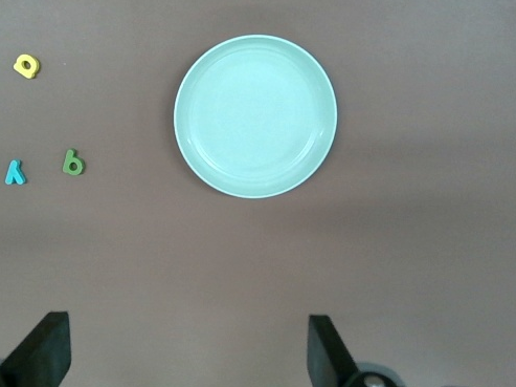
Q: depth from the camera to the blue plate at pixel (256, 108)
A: 51.0 cm.
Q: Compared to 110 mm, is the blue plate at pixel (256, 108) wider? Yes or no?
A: Yes.
